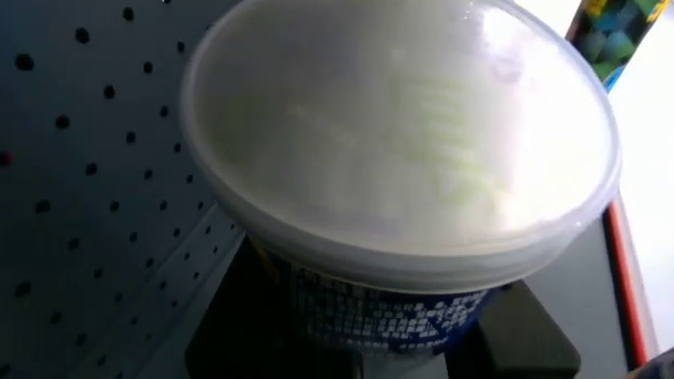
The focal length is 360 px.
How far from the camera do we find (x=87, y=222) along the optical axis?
0.589 ft

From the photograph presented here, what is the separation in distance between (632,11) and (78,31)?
43.8cm

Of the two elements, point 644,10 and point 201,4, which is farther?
point 644,10

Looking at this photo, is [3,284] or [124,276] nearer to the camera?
[3,284]

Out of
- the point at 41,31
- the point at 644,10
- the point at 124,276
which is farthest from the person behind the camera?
the point at 644,10

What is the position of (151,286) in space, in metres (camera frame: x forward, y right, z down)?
(0.227, -0.120, 0.063)

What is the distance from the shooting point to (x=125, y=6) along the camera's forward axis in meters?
0.176

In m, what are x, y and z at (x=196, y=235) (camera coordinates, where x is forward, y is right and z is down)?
(0.258, -0.102, 0.034)

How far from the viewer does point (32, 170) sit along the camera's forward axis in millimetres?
152

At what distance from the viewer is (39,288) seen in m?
0.164

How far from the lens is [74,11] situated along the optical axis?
15.5 centimetres

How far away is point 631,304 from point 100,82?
0.353 metres

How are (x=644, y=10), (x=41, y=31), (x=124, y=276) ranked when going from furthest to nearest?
(x=644, y=10) → (x=124, y=276) → (x=41, y=31)

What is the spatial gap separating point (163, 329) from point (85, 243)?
3.62 inches

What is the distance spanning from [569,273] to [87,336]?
0.322 meters

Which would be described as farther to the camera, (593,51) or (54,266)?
(593,51)

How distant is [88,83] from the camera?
0.166 metres

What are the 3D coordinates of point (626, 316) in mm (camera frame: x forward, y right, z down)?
(240, 196, 86)

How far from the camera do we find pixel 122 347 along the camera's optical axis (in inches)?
8.38

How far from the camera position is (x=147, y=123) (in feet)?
0.660

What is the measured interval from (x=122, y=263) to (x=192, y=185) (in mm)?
66

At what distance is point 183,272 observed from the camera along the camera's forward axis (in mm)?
252
